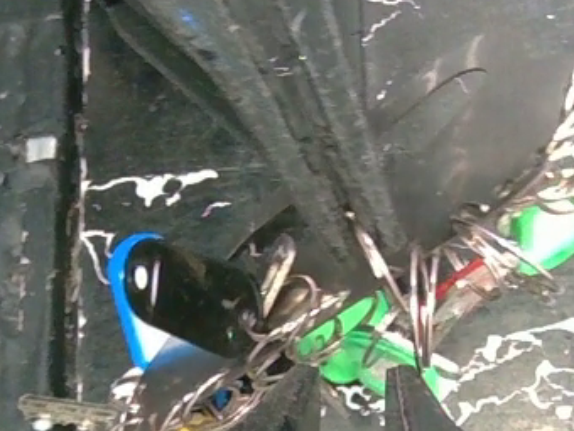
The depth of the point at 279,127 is 12.3 centimetres.
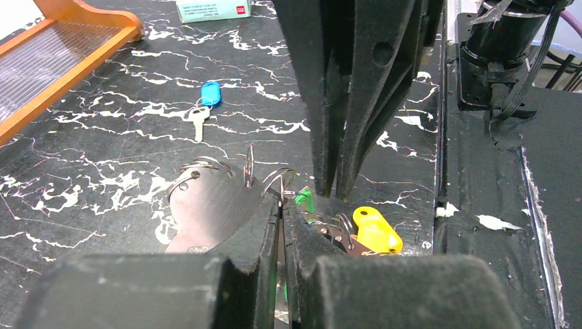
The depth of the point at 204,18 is 47.5 centimetres.
